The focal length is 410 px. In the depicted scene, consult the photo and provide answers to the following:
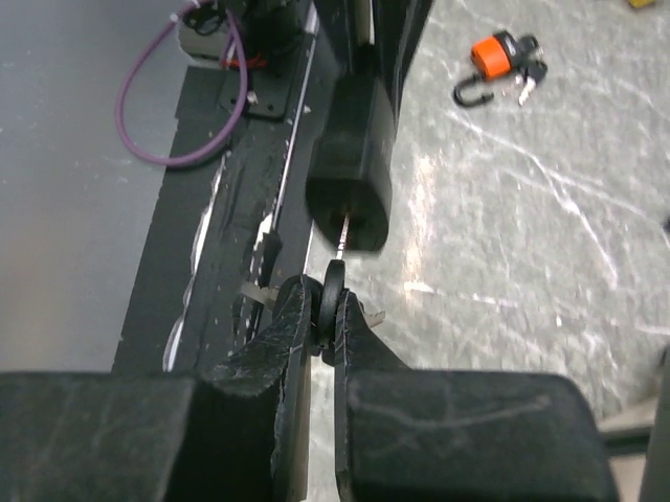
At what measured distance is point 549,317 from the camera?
15.85 inches

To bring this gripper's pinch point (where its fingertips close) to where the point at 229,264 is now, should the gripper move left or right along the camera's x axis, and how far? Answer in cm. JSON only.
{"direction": "left", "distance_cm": 10.5}

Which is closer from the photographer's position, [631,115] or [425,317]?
[425,317]

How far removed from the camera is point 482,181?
433 millimetres

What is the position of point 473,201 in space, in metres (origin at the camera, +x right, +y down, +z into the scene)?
(0.136, -0.049, 0.427)

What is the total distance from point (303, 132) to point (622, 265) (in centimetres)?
35.9

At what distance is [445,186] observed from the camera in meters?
0.43

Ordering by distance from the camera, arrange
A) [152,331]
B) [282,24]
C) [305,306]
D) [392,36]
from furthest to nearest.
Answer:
[282,24] → [152,331] → [392,36] → [305,306]

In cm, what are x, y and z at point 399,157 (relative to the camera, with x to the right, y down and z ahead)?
(6.0, -9.7, 43.6)

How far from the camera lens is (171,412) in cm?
3.2

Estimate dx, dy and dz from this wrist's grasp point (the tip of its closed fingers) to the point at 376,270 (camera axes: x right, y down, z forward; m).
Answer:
(0.038, 0.003, 0.258)

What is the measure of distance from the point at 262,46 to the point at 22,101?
26.1 cm

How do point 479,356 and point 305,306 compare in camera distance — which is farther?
point 479,356

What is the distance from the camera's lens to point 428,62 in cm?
46.4

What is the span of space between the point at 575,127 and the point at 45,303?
0.57 metres

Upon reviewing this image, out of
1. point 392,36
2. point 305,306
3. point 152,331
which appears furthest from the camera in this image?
point 152,331

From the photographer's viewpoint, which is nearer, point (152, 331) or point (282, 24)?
point (152, 331)

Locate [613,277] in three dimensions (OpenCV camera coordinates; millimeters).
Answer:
(275, 29, 414)

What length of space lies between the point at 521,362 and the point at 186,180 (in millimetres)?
376

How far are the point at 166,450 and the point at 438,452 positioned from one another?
0.066 feet

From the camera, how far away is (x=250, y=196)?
16.47 inches

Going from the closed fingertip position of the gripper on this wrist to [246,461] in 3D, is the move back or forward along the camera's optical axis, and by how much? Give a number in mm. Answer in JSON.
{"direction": "back", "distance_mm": 98}

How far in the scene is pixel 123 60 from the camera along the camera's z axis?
0.45m

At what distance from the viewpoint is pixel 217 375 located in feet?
0.24

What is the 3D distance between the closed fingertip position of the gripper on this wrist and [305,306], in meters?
0.03

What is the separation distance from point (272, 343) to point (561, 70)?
1.679ft

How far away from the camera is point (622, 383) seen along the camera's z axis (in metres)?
0.39
